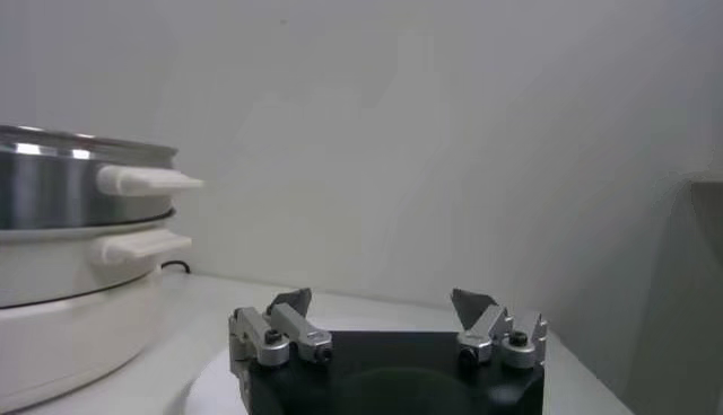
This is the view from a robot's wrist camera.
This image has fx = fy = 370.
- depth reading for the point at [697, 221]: 0.594 meters
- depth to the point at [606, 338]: 0.627 meters
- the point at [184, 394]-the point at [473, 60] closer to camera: the point at [184, 394]
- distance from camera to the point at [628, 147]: 0.589 meters
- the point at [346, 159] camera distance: 0.637 meters
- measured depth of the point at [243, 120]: 0.653 meters
